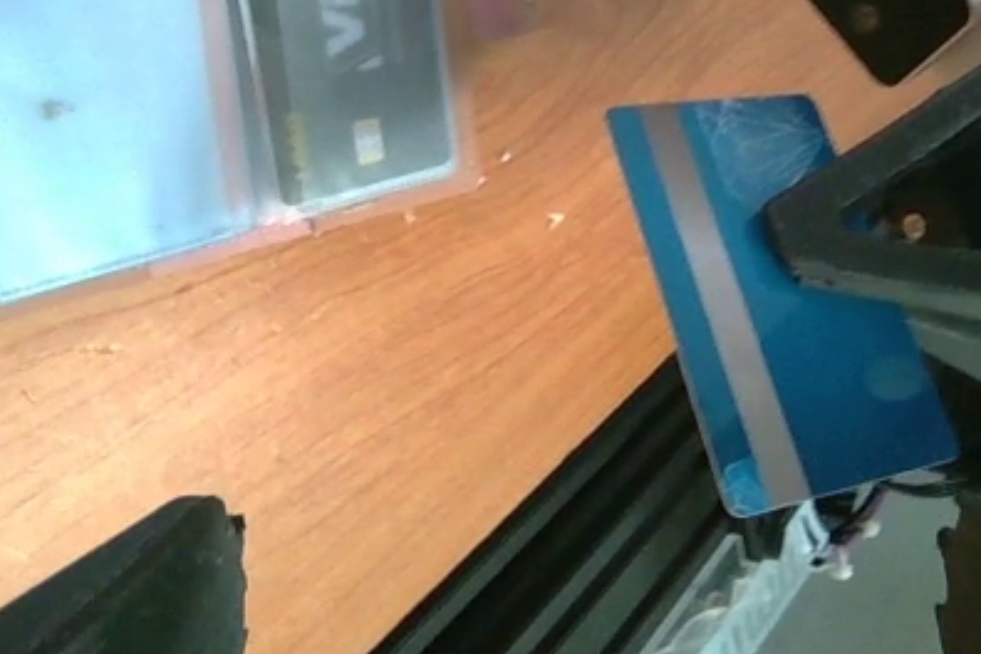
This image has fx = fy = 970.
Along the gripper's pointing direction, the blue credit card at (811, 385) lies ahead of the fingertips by 8.3 centimeters.
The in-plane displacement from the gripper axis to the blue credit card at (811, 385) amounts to 4.3 centimeters right and 3.9 centimeters down.
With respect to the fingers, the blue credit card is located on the right.
